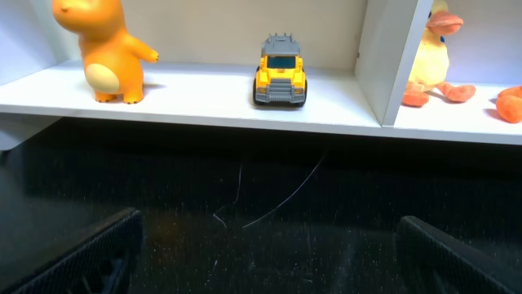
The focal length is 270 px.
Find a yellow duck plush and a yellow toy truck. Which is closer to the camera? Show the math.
Yellow duck plush: at (428, 73), depth ≈ 32.5 cm
Yellow toy truck: at (280, 82), depth ≈ 29.0 cm
Compare the depths: 29.0 < 32.5
Closer to the camera: yellow toy truck
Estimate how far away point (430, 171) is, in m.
0.363
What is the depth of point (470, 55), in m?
0.376
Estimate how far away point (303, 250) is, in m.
0.262
